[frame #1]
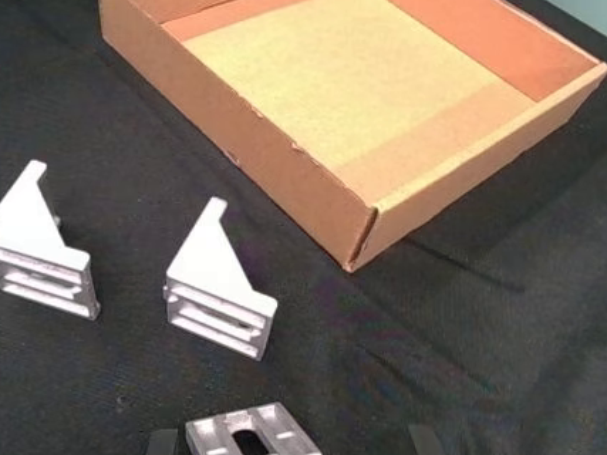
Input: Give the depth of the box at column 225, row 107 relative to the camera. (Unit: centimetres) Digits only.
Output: 25.5
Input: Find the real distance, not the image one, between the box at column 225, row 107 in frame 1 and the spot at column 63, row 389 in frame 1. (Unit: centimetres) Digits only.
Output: 14.0
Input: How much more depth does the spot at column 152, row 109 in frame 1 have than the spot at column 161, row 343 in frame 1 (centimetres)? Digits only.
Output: 7.9
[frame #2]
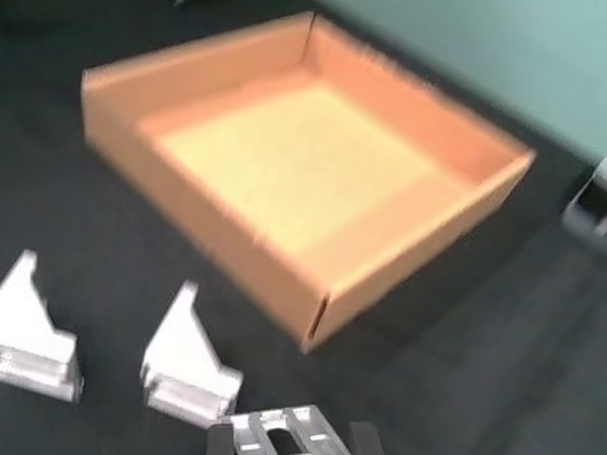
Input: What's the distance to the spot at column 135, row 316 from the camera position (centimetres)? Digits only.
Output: 26.0
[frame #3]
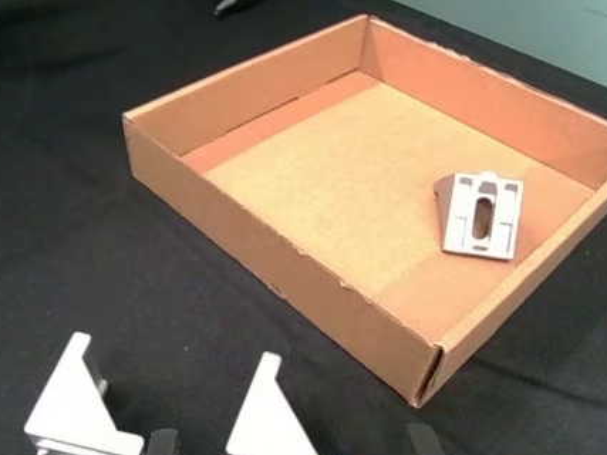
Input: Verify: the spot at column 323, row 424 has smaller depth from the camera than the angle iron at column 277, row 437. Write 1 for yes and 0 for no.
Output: 0
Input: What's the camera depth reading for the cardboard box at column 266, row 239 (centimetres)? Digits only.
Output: 24.5
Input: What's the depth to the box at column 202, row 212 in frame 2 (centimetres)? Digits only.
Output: 28.4
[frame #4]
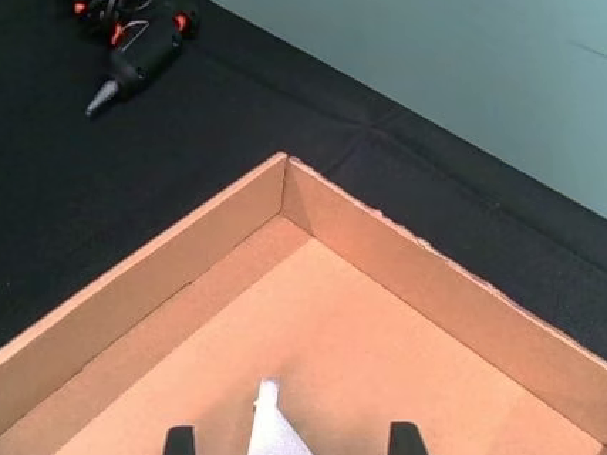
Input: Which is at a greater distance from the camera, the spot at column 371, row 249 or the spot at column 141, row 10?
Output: spot at column 141, row 10
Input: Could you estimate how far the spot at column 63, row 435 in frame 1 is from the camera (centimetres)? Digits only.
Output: 17.6
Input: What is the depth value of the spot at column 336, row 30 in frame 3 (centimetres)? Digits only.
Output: 38.1
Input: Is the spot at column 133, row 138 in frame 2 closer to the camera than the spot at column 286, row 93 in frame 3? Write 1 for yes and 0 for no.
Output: 1
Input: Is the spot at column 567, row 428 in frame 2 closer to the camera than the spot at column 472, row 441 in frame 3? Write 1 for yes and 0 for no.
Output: 0
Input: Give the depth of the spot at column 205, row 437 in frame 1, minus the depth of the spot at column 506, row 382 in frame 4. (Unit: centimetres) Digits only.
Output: -8.6
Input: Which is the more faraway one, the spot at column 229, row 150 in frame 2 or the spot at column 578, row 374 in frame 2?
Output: spot at column 229, row 150 in frame 2
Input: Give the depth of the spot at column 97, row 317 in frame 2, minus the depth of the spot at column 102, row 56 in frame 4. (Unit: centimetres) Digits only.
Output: -12.2
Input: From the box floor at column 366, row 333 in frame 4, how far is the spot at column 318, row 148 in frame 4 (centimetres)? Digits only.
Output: 12.7
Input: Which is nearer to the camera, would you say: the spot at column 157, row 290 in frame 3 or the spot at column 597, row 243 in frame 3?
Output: spot at column 157, row 290 in frame 3
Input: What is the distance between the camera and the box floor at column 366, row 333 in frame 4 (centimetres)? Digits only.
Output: 25.9
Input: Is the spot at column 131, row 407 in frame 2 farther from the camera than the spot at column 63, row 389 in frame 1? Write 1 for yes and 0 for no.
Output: 1
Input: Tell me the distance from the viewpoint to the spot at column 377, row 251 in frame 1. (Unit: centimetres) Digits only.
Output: 25.0
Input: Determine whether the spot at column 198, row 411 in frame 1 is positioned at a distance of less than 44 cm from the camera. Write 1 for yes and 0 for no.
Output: 1
